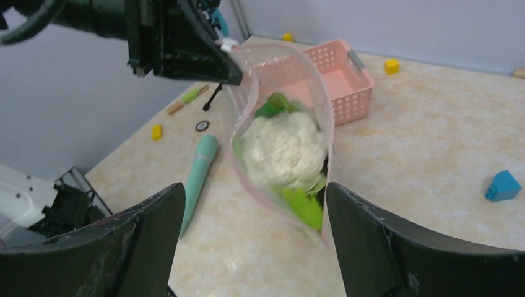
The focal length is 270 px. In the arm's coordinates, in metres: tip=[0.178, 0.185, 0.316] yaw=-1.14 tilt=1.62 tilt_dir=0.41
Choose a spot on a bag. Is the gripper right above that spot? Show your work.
Bag: at (281, 172)
Spot straight below the gripper: below the picture
Offset right in the picture ≈ -0.002 m
Offset up in the picture ≈ 0.088 m
Picture right, in the arm's axes = (cos(yaw), sin(yaw)) = (cos(-1.14), sin(-1.14)) = (0.418, -0.909)
Picture up, in the arm's axes = (-sin(yaw), cos(yaw)) = (0.909, 0.418)
Move = offset right × picture right + offset up × picture up = -0.002 × (0.418, -0.909) + 0.088 × (0.909, 0.418) = (0.079, 0.039) m
Target = tip + move = (0.178, 0.185) + (0.079, 0.039) = (0.257, 0.224) m
Length of the move = √(0.079² + 0.039²) = 0.088 m
Lined up (within 0.02 m)? 0.088 ≥ 0.02, so no
